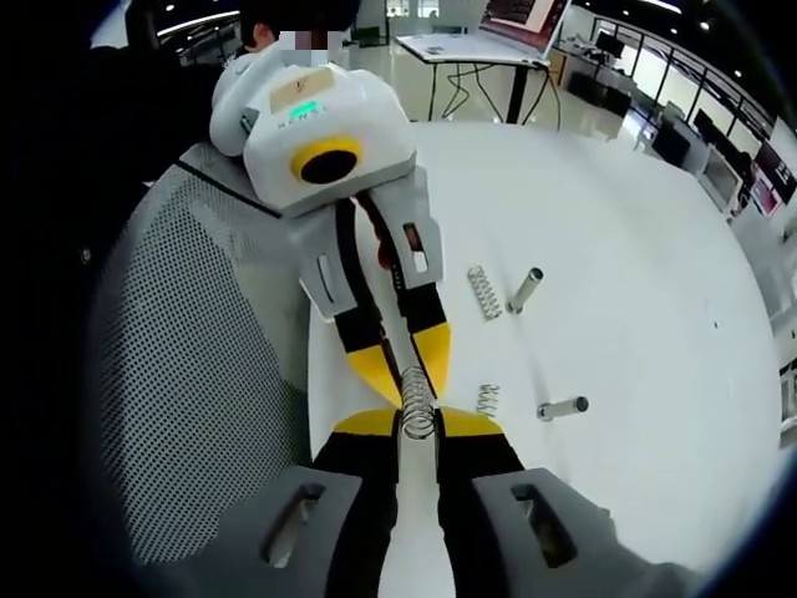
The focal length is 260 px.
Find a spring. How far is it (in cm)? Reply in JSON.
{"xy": [486, 295], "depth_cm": 24.0}
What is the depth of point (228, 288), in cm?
18.0
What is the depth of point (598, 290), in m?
0.244
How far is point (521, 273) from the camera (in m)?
0.256
